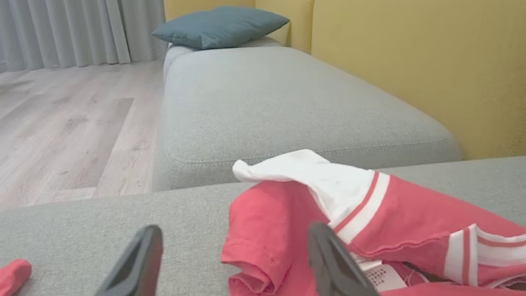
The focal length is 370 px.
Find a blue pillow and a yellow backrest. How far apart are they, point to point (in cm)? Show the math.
Blue pillow: at (218, 29), depth ≈ 158.0 cm
Yellow backrest: at (520, 25), depth ≈ 56.9 cm
Difference in the image plane ≈ 70.0 cm
Depth difference = 158.0 − 56.9 = 101.1 cm
Distance = √(difference in the image plane² + depth difference²) = √(70.0² + 101.1²) = 123.0 cm
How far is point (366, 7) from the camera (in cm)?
106.2
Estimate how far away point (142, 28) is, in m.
3.433
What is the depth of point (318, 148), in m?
0.632
